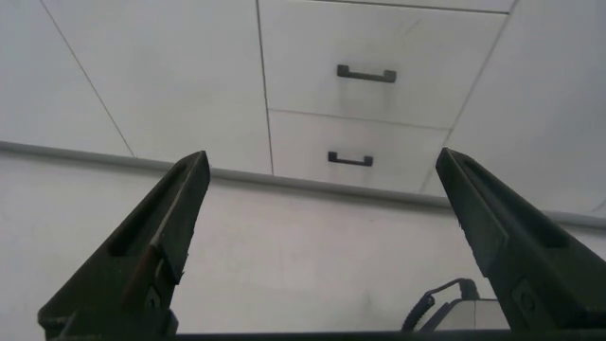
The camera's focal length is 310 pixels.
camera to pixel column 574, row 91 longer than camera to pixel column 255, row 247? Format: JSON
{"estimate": false}
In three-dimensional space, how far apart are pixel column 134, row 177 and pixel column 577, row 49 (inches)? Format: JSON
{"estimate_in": 42.2}
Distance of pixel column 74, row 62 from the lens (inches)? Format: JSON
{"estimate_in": 24.8}
